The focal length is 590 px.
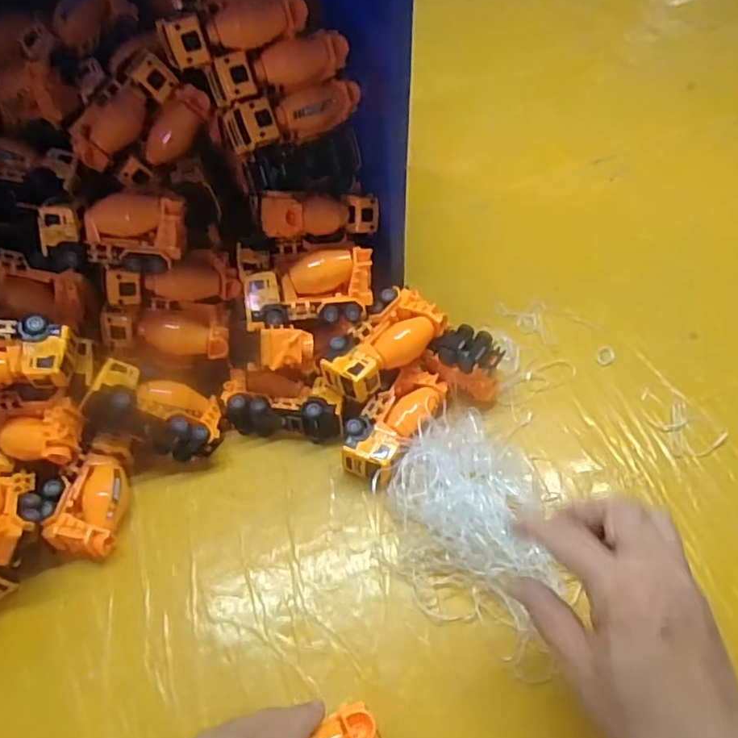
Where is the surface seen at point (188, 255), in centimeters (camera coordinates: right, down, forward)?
(-14.7, -9.2, 48.3)

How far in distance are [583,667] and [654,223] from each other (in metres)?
0.509

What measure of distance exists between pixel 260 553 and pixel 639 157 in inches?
24.63

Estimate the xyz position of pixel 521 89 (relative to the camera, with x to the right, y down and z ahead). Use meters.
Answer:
(0.200, -0.368, 0.784)

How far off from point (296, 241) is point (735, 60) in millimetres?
767

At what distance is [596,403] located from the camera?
1.686 feet

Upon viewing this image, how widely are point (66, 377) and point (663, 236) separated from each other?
23.33 inches

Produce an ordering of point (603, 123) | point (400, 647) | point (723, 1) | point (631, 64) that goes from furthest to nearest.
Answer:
point (723, 1)
point (631, 64)
point (603, 123)
point (400, 647)

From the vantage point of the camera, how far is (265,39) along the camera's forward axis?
0.448 meters

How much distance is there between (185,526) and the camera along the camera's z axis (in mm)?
457

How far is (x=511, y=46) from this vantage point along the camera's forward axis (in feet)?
2.759

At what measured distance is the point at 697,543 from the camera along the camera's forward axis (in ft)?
1.436

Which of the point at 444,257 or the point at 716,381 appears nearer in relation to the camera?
the point at 716,381

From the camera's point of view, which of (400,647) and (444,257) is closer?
(400,647)

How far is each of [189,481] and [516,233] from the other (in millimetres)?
417

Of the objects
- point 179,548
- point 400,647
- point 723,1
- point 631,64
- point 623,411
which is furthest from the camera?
point 723,1

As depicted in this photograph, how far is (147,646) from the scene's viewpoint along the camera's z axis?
406 mm

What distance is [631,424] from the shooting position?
0.499 metres

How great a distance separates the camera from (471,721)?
37.2 centimetres

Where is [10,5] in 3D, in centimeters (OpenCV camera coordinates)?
(-30.8, -31.3, 51.2)

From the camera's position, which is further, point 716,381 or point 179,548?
point 716,381

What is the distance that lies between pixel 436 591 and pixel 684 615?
179mm

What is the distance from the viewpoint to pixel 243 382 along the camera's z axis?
1.663ft
